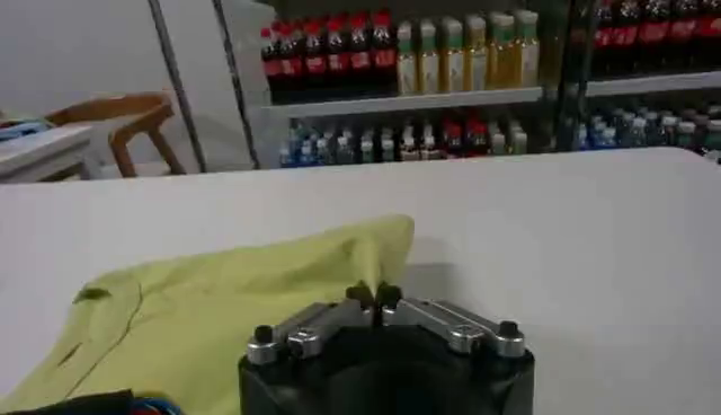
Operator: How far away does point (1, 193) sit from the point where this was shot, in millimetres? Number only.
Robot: 589
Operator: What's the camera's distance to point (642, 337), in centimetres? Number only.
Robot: 23.2
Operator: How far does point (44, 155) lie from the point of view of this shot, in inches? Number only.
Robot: 33.8
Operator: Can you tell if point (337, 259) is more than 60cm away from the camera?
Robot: No
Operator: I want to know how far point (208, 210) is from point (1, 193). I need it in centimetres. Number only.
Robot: 41.1
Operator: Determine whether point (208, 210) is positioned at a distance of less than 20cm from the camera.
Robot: No
